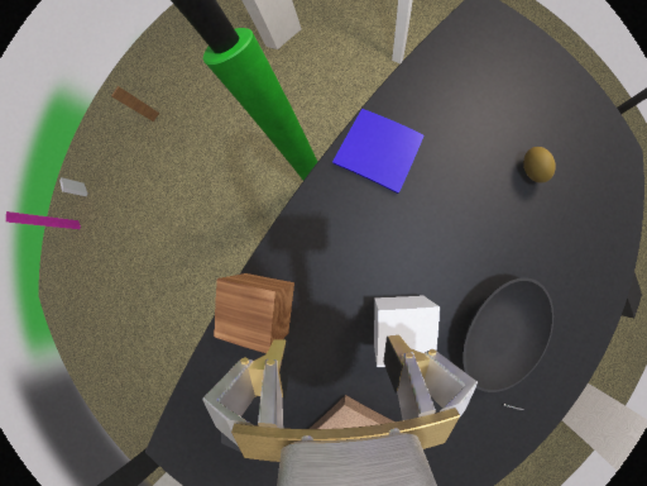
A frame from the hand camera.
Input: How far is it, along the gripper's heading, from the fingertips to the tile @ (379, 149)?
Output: 10.5cm
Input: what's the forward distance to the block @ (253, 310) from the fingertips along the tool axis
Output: 4.2cm
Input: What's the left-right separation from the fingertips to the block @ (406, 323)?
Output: 5.6cm right
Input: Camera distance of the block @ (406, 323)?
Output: 16.6cm
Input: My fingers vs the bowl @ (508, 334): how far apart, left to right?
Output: 20.2cm right
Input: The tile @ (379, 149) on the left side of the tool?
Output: No
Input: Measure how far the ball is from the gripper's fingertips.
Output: 27.3cm
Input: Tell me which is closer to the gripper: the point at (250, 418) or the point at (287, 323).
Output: The point at (287, 323)
